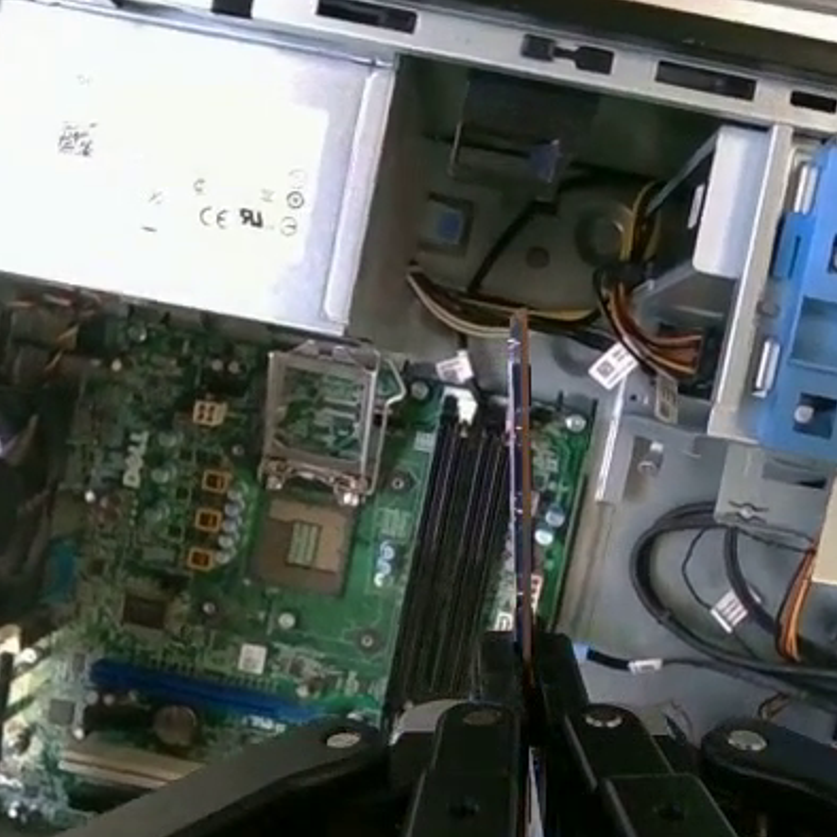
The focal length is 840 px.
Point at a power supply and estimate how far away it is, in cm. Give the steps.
Location: (147, 154)
Endpoints: (125, 294), (177, 31)
Span in the image = sqrt((177 - 125)^2 + (294 - 31)^2) = 268 px
Actual span: about 7.5 cm
Depth = focal length * actual span / span in the image = 840 * 7.5 / 268 = 23.5 cm
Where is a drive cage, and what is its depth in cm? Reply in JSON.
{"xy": [740, 272], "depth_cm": 23.2}
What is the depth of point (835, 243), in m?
0.228
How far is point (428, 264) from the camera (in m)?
0.387
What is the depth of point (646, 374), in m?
0.380
